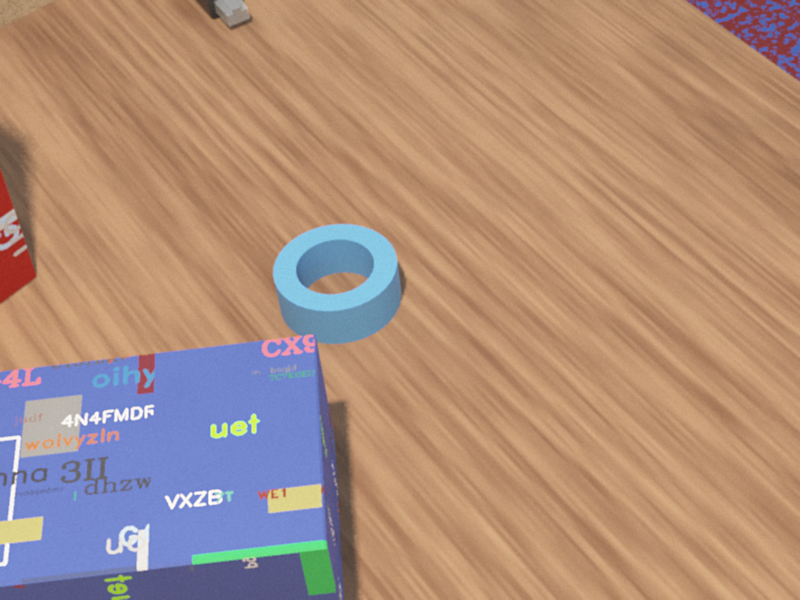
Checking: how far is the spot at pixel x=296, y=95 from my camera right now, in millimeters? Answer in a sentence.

It's about 826 mm away.

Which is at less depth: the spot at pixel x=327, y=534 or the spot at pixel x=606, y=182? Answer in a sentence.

The spot at pixel x=327, y=534 sits closer.

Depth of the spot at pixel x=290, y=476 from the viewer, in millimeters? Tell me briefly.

Maybe 588 mm.

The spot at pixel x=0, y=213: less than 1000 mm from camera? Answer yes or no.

yes

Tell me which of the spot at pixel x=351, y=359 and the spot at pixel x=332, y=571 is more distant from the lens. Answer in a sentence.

I think the spot at pixel x=351, y=359.

